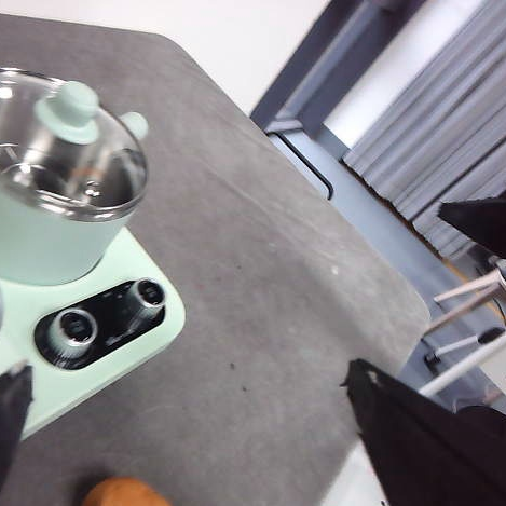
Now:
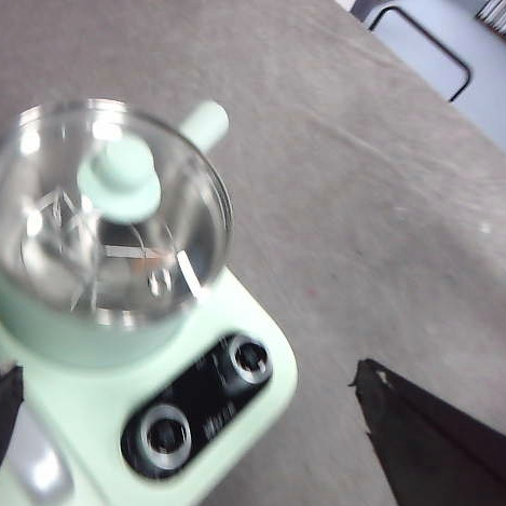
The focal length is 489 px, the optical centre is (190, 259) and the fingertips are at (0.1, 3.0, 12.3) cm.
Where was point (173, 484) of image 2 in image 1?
[75, 371]
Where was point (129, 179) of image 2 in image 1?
[79, 107]
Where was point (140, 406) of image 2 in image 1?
[54, 312]
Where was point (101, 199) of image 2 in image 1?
[52, 123]
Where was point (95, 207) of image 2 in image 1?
[47, 127]
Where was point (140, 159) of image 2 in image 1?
[89, 100]
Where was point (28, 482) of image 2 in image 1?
out of view
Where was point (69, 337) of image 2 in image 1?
[10, 221]
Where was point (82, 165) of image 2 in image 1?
[40, 101]
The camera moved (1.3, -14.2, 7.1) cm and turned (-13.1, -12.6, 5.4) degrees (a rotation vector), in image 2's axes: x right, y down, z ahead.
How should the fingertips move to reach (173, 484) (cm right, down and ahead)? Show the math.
Same point in image 1: (75, 371)
Lens distortion: small
Without the rotation = (75, 371) rotated by (13.1, 12.6, -5.4) degrees = (192, 261)
Disparity in y = 261 − 484 = -223 px
Pixels from centre = 261 − 259 = 2 px
Depth = (focal length × move down − pixels from centre × move ahead) / disparity = (489 × (-14.2) − 2 × 7.1) / (-223) = (-6943.8 − 14.2) / (-223) = -6958 / (-223) = 31.2 cm
Right of the camera = (x − centre x) × depth / focal length = (173 − 190) × 31.2 / 489 = -1.1 cm
Down from the camera = (y − centre y) × depth / focal length = (484 − 259) × 31.2 / 489 = 14.4 cm
Offset = (right, down, depth) − fingertips = (-1.1, 14.4, 31.2) − (0.1, 3.0, 12.3) = (-1.2, 11.4, 18.9) cm
If I closed now, would that point be between the fingertips? no
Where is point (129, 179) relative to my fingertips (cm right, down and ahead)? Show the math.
Same point in image 1: (79, 107)
Lens distortion: small
Without the rotation = (79, 107) rotated by (13.1, 12.6, -5.4) degrees = (163, -13)
Disparity in y = -13 − 179 = -192 px
Pixels from centre = -13 − 259 = -272 px
Depth = (focal length × move down − pixels from centre × move ahead) / disparity = (489 × (-14.2) − (-272) × 7.1) / (-192) = (-6943.8 − (-1931.2)) / (-192) = -5012.6 / (-192) = 26.1 cm
Right of the camera = (x − centre x) × depth / focal length = (129 − 190) × 26.1 / 489 = -3.3 cm
Down from the camera = (y − centre y) × depth / focal length = (179 − 259) × 26.1 / 489 = -4.3 cm
Offset = (right, down, depth) − fingertips = (-3.3, -4.3, 26.1) − (0.1, 3.0, 12.3) = (-3.4, -7.3, 13.8) cm
If I closed now, would that point be between the fingertips? no
